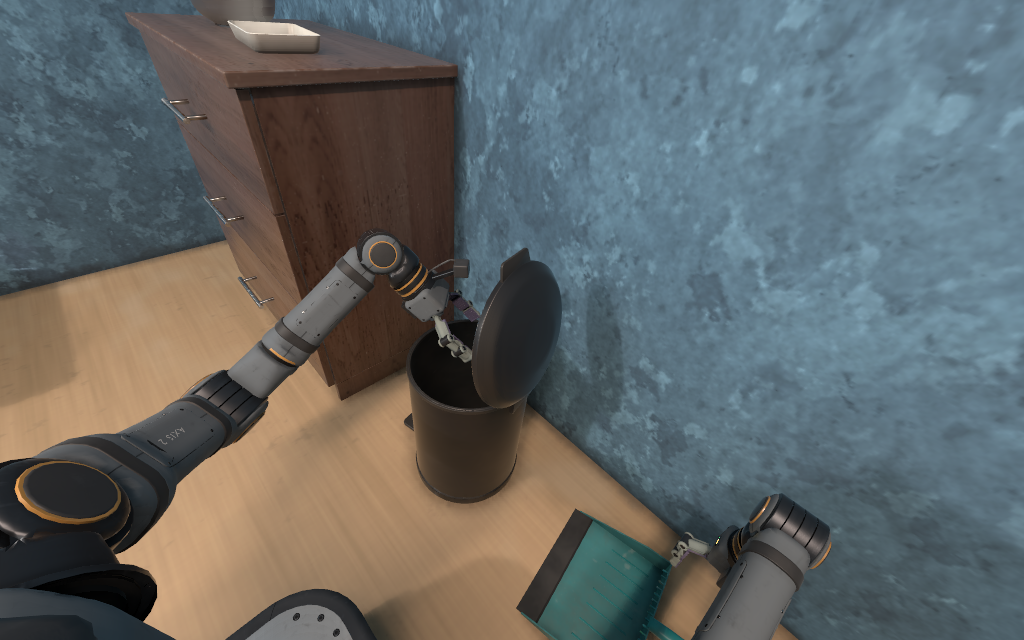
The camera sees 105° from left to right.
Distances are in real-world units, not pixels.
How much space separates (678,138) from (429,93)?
0.512m

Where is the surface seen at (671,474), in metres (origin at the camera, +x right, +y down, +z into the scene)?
(0.338, 0.327, 0.830)

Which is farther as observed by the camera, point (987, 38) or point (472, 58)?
point (472, 58)

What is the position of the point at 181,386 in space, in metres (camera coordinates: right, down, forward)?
(-0.897, 0.181, 1.065)

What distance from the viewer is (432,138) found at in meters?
0.854

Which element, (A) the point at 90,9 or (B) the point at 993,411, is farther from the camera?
(A) the point at 90,9

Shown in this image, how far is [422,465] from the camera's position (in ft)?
2.889

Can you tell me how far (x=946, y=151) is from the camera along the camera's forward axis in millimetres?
384

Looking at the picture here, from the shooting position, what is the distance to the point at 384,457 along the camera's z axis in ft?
3.169

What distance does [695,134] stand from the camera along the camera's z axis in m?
0.537

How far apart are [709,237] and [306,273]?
754mm

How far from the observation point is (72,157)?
1.211 metres

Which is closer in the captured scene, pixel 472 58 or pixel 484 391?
pixel 484 391

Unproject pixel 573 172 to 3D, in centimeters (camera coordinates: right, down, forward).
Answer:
(11.0, -26.4, 70.3)

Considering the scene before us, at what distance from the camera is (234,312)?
1.303m

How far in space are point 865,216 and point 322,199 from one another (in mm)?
835

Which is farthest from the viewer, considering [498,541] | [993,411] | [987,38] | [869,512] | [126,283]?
[126,283]

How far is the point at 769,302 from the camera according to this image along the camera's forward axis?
55.5 cm

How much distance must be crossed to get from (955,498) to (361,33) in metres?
1.422

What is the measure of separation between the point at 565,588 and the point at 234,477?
0.769m

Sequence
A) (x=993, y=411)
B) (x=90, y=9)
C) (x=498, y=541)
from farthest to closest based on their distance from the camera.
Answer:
(x=90, y=9) > (x=498, y=541) > (x=993, y=411)

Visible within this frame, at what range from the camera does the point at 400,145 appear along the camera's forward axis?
81.0 cm

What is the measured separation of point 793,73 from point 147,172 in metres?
1.828
